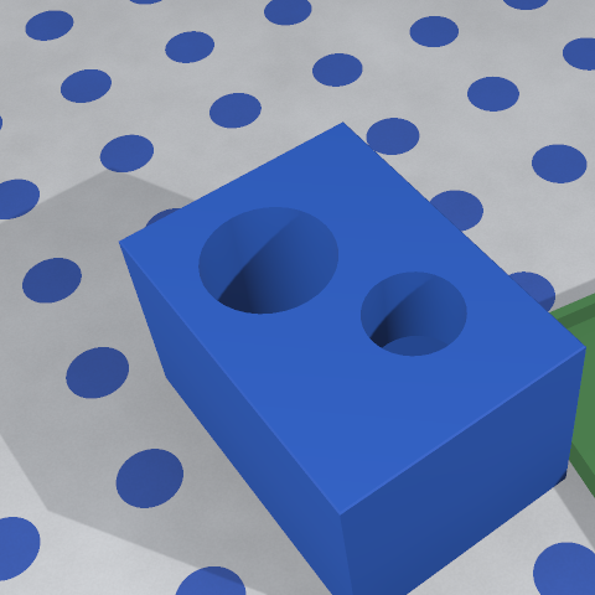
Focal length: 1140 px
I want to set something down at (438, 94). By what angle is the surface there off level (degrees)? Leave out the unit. 0
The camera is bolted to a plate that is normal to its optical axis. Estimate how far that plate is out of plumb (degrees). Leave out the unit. 51
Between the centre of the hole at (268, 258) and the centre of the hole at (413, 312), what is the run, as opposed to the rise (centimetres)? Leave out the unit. 5
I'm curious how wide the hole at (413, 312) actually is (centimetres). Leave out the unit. 3
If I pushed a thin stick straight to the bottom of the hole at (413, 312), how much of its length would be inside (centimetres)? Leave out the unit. 3
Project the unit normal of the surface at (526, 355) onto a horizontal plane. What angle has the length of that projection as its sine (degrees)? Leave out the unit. 0
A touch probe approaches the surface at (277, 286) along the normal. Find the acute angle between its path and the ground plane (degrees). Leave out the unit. 0
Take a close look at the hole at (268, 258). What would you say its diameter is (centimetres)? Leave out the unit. 4
